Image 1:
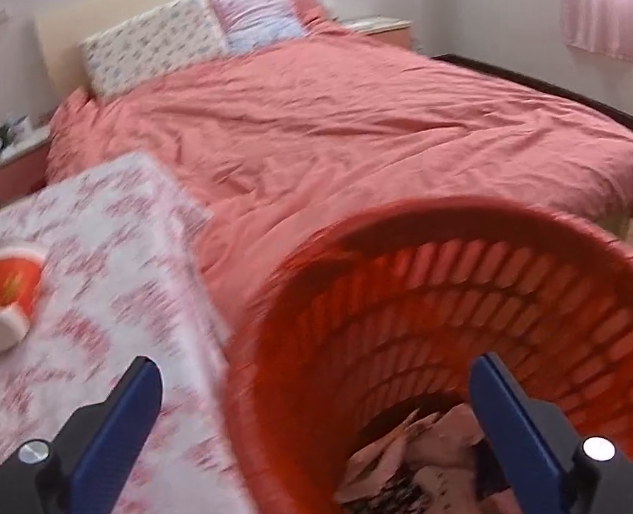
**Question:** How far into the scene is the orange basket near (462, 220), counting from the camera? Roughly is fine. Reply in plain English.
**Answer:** The camera is separated from the orange basket near (462, 220) by 12 inches.

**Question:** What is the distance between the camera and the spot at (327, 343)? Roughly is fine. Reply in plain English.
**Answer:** The distance between the lens and the spot at (327, 343) is 13 inches.

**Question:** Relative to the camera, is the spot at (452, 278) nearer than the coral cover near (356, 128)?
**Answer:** Yep.

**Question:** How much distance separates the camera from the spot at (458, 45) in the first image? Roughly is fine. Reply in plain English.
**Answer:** The z-distance from the camera to the spot at (458, 45) in the first image is 109 inches.

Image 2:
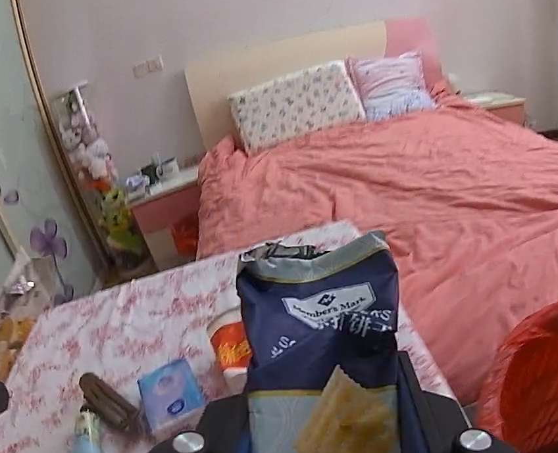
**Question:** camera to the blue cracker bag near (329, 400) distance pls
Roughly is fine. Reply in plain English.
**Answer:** The blue cracker bag near (329, 400) has a depth from the camera of 4 inches.

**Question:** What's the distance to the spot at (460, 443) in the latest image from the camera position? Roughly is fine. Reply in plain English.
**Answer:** From where the picture was taken, the spot at (460, 443) in the latest image is about 3 inches away.

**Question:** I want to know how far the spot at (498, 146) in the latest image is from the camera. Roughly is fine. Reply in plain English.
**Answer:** The camera sees the spot at (498, 146) in the latest image at a depth of 56 inches.

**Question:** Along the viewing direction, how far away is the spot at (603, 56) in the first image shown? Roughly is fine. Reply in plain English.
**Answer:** The spot at (603, 56) in the first image shown is at a depth of 72 inches.

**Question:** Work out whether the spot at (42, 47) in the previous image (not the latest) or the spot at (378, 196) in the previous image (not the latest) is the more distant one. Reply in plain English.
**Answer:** Checking the spot at (42, 47) in the previous image (not the latest) against the spot at (378, 196) in the previous image (not the latest), the farther from the camera turns out to be the spot at (42, 47) in the previous image (not the latest).

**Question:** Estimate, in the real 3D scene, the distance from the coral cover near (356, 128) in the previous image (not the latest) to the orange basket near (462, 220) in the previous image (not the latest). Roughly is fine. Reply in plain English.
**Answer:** Measured point to point, the coral cover near (356, 128) in the previous image (not the latest) and the orange basket near (462, 220) in the previous image (not the latest) are 32 inches apart.

